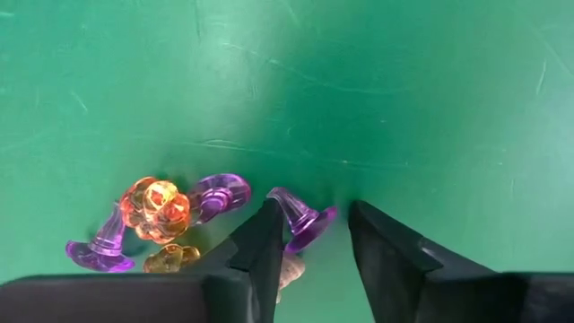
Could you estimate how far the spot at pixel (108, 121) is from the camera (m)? 0.089 metres
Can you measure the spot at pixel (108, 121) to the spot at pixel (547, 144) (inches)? 5.5 inches
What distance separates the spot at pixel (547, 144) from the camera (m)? 0.092 metres
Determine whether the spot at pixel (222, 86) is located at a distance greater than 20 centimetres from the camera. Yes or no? no
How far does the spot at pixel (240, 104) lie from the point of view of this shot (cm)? 8.7 centimetres
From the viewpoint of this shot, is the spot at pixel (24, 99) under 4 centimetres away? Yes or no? no
